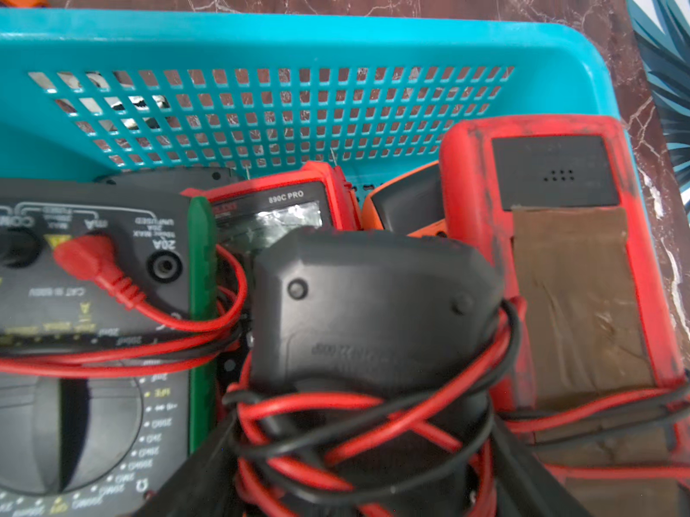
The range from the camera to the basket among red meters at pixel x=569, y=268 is 11.7 cm.
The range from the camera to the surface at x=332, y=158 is 22.3 cm.
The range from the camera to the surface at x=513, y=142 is 12.7 cm.
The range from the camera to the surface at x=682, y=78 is 30.6 cm.
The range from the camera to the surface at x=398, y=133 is 20.9 cm.
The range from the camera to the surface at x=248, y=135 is 18.6 cm.
